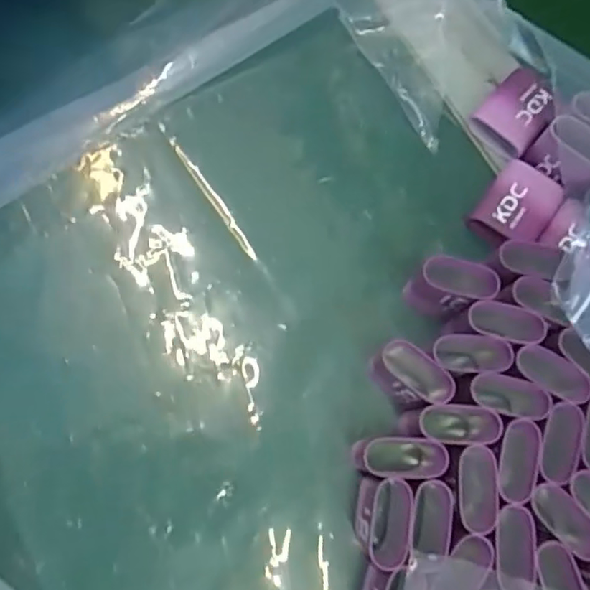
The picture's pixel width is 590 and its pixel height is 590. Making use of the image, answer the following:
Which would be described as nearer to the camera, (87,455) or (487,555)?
(487,555)

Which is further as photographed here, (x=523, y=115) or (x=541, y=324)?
(x=523, y=115)

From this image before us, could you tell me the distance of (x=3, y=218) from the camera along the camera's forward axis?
0.954 ft

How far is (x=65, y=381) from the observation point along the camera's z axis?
27.7 cm

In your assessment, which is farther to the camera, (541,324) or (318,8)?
(318,8)

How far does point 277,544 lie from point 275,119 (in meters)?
0.224

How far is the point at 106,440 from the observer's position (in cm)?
27.1

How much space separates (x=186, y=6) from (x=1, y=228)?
0.156m

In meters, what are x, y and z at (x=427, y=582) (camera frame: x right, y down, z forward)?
(0.052, 0.113, 0.224)

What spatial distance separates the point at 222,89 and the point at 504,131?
0.153m

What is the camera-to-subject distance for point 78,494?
0.263 metres

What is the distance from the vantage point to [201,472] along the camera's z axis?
27.5 centimetres

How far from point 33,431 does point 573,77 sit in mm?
312

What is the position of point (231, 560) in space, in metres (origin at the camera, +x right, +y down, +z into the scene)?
(-0.030, 0.124, 0.265)

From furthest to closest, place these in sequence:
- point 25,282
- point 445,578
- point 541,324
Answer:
point 25,282 → point 541,324 → point 445,578

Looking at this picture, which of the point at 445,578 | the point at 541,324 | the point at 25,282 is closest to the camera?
the point at 445,578

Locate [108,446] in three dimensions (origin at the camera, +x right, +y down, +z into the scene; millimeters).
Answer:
(-89, 72, 270)

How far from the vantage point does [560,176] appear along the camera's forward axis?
294 mm

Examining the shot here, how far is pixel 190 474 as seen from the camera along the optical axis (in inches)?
10.78

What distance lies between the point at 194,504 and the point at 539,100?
0.273 metres

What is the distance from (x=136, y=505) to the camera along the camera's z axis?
265 millimetres

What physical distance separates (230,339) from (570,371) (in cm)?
16.3

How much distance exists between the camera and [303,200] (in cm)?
33.8
